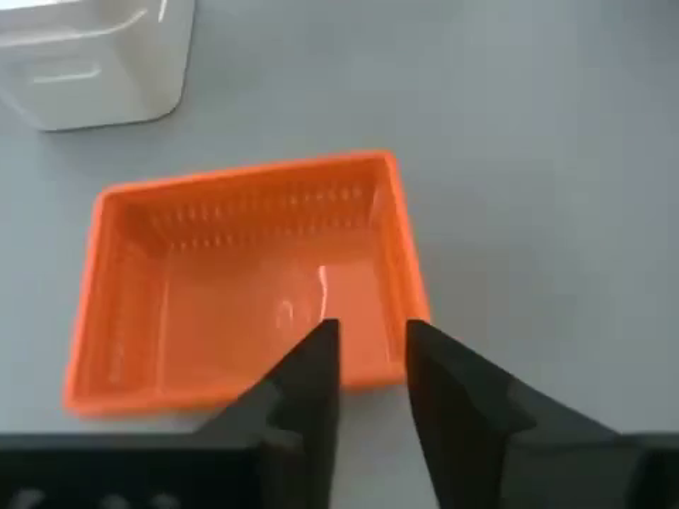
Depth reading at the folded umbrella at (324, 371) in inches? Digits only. not in view
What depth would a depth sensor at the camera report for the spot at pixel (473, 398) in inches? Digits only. 2.7
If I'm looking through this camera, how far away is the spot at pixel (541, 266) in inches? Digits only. 10.8
